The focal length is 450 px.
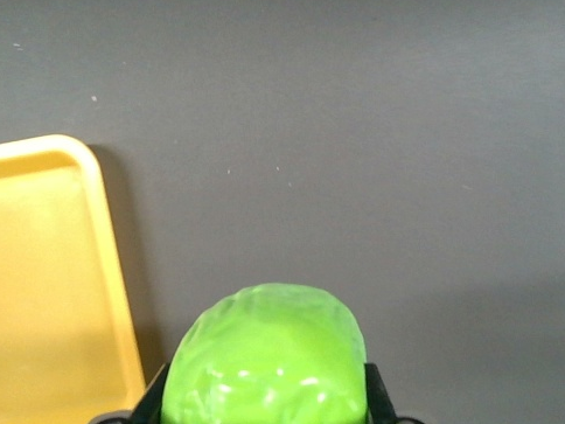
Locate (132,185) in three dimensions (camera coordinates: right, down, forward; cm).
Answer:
(-13.4, -2.4, 40.6)

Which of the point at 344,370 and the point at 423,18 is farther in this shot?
the point at 423,18

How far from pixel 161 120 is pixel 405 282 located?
259 mm

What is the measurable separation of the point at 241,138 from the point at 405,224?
0.164 m

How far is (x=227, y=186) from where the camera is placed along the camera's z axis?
0.403 meters

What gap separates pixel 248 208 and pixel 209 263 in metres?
0.060

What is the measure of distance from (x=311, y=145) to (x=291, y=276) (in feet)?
0.384

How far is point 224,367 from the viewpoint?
0.424ft

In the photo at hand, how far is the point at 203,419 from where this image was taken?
4.86 inches

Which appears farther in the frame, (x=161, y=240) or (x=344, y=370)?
(x=161, y=240)

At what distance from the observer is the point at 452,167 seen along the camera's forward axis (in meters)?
0.395

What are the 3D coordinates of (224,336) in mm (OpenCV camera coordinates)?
(-18, 39, 138)

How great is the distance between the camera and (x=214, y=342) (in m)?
0.137

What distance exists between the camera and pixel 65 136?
407 millimetres

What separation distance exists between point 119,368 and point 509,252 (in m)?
0.368

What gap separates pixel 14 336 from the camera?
41.4 cm

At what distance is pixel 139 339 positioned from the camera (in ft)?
1.345

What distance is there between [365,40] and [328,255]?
189mm

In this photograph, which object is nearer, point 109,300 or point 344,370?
point 344,370

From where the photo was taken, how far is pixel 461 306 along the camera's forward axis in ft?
1.307

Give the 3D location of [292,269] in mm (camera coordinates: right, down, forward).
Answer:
(9, 51, 403)
